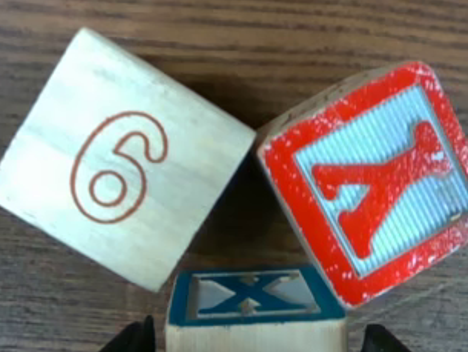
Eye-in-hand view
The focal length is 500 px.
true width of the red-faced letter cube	3.0 cm.
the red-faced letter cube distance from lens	7.8 cm.
